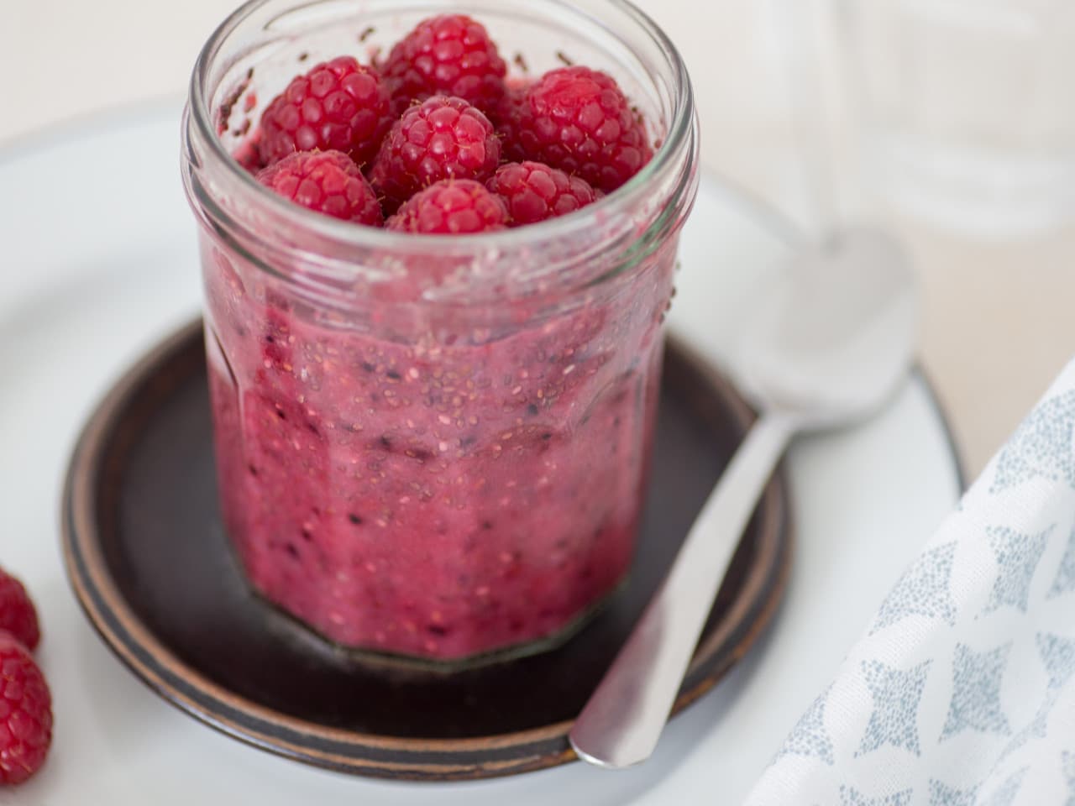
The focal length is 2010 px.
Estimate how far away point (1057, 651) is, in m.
0.31
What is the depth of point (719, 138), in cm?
49.5
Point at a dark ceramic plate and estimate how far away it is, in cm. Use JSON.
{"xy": [327, 689], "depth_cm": 33.6}
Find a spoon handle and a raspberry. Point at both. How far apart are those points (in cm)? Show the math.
Spoon handle: pixel (676, 611), depth ≈ 34.1 cm
Raspberry: pixel (579, 128), depth ≈ 31.6 cm
Difference in the image plane ≈ 8.1 cm
Depth difference = 34.1 - 31.6 = 2.5 cm
Distance = √(difference in the image plane² + depth difference²) = √(8.1² + 2.5²) = 8.5 cm
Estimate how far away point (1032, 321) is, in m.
0.45
